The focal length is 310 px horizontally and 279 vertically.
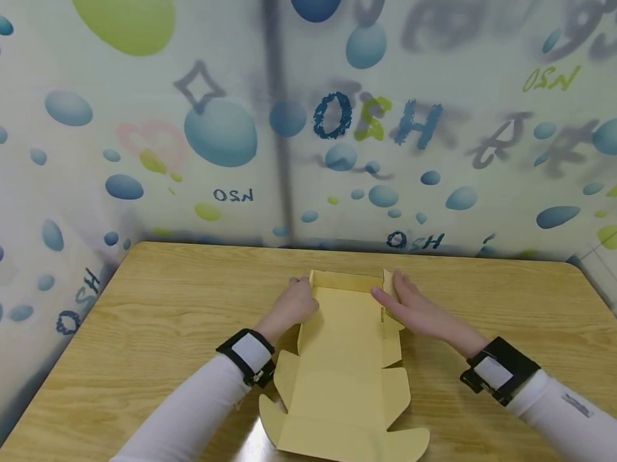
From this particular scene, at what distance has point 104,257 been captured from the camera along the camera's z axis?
62.8 cm

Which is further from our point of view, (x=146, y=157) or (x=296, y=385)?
(x=146, y=157)

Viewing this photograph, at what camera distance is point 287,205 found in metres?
0.622

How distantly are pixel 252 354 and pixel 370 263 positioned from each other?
358 millimetres

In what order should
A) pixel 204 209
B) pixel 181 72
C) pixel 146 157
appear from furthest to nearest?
1. pixel 204 209
2. pixel 146 157
3. pixel 181 72

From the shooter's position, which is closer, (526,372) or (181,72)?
(526,372)

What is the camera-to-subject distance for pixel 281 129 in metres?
0.490

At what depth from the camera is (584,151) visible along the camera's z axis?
1.645 ft

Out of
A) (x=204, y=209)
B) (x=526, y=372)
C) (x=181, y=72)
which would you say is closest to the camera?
(x=526, y=372)

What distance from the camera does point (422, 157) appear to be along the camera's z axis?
52.9cm

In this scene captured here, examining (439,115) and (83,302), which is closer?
(439,115)

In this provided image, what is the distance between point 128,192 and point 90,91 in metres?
0.220

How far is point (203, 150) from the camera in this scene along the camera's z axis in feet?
1.746

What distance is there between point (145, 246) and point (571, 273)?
3.099ft

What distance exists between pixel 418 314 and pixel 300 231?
33.8 cm

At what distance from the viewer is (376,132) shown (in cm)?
51.6

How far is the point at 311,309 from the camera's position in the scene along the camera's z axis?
0.504m

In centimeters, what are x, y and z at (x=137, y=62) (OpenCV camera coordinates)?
(-23.7, -26.0, 42.2)

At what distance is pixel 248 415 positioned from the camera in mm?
448

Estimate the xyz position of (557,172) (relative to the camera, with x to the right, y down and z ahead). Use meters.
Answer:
(0.431, -0.113, 0.534)

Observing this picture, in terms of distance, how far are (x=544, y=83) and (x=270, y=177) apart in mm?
443

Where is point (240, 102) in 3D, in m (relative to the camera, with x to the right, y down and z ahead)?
(-0.102, -0.216, 0.461)

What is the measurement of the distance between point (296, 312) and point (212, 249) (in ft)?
1.035
